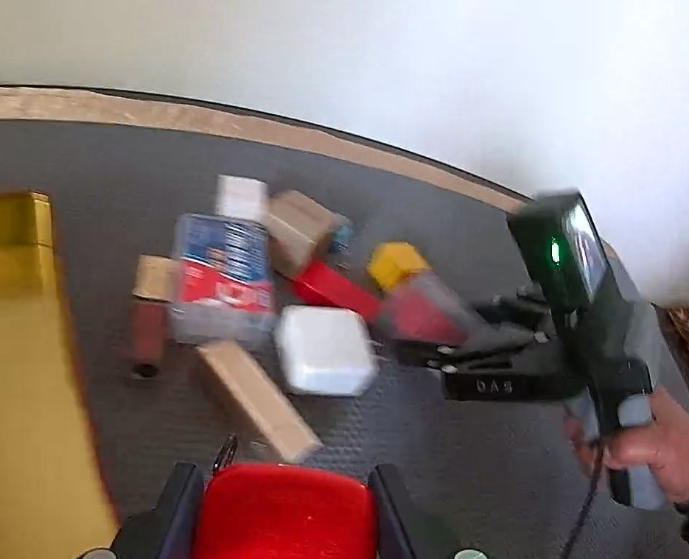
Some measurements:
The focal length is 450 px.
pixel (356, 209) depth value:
16.7 inches
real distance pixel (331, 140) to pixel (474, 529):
16.3 inches
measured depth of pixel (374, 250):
15.5 inches
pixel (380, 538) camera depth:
3.5 inches
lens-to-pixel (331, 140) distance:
19.8 inches
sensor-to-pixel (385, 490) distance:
3.7 inches
